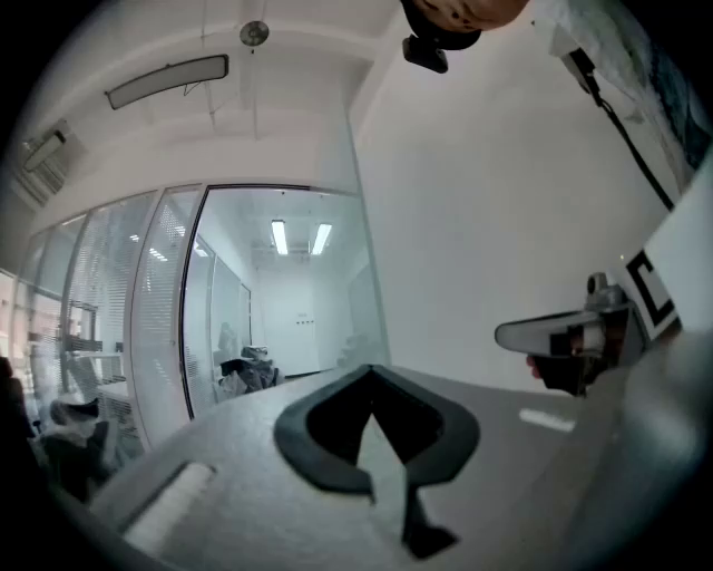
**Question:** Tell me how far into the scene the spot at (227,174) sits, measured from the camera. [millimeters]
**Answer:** About 967 mm.

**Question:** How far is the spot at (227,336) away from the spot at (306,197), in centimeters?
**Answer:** Approximately 273.3 cm.

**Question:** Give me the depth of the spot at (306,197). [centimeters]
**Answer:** About 292.7 cm from the camera.

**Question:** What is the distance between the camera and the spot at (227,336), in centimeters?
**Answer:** Depth: 207.7 cm.

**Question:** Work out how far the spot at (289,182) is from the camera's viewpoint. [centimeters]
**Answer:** It's about 113.4 cm away.

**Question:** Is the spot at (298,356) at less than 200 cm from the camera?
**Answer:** No

